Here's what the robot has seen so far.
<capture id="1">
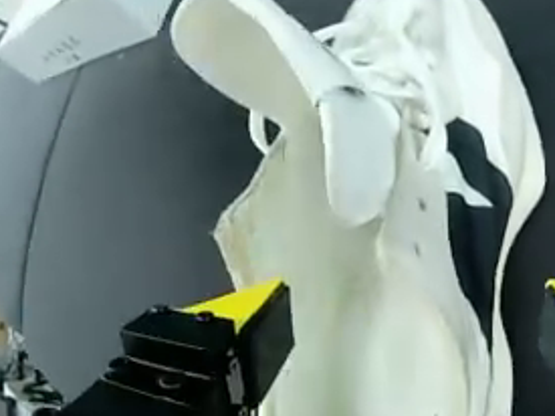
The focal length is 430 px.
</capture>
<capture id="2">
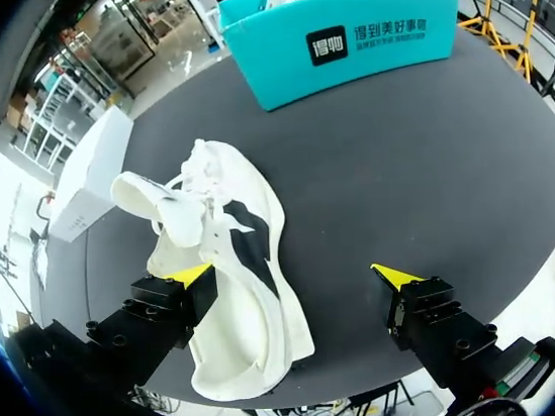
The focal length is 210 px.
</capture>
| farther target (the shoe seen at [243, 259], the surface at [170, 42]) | surface at [170, 42] |
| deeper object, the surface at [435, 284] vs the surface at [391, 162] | surface at [391, 162] |
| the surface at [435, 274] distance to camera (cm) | 17 |
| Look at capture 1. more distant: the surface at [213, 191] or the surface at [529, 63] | surface at [213, 191] |
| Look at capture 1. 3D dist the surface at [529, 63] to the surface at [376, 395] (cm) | 19 |
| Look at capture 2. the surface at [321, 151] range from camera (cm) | 26 |
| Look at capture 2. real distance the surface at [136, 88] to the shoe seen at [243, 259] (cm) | 436 |
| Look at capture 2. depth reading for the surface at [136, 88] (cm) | 287 |
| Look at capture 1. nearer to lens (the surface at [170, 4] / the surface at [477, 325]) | surface at [477, 325] |
